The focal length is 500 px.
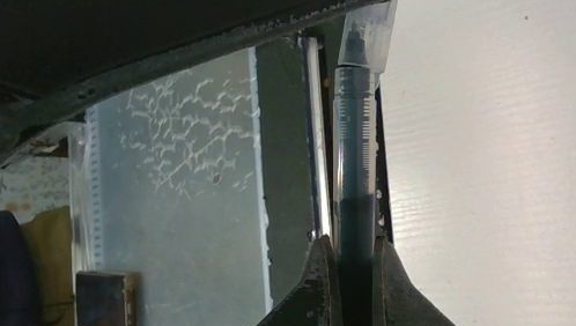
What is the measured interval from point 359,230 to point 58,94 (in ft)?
0.211

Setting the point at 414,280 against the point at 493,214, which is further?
the point at 414,280

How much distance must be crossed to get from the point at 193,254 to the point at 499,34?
1.132ft

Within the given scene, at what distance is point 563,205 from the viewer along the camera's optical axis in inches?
8.91

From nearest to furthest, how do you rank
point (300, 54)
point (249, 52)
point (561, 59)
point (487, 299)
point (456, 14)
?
point (561, 59), point (487, 299), point (456, 14), point (300, 54), point (249, 52)

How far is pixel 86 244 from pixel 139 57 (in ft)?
2.201

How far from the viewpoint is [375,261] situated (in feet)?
0.378

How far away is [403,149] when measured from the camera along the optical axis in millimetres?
305

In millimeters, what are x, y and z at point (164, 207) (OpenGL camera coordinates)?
(-124, -47, -537)

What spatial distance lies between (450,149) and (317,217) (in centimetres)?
11.7

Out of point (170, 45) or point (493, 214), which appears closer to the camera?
point (170, 45)

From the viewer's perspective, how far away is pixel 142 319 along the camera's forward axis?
56.9 cm

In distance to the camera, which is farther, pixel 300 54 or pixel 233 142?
pixel 233 142

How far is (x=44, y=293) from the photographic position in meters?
0.974

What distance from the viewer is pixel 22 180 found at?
74.65 inches

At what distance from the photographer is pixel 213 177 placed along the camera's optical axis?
46.8 cm

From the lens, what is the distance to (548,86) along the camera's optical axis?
0.236 m

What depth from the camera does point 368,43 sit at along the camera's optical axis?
0.364ft

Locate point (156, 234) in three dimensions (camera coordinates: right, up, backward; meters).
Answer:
(-0.136, -0.076, -0.550)

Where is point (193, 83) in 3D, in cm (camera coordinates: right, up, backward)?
(-8.7, 7.5, -50.1)

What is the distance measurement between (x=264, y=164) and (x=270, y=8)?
12.32 inches

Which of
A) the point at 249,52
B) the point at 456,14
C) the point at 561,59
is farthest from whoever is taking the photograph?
the point at 249,52

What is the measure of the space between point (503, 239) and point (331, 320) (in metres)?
0.196
